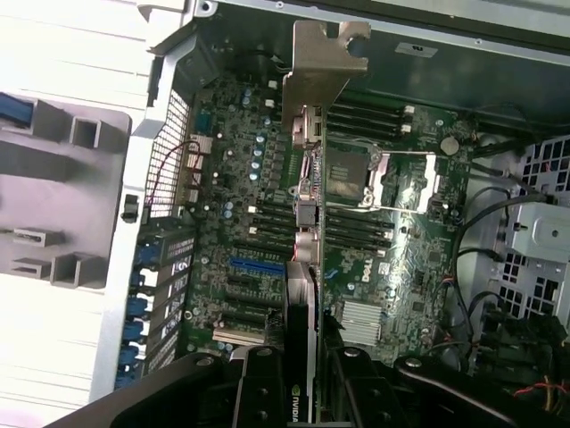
Point <497, 251> has a depth from the camera of forty centimetres.
The depth at point <524, 143> is thirty-nine centimetres.
The actual distance between point <275, 170> and point <509, 104> is close to twenty-four centimetres.
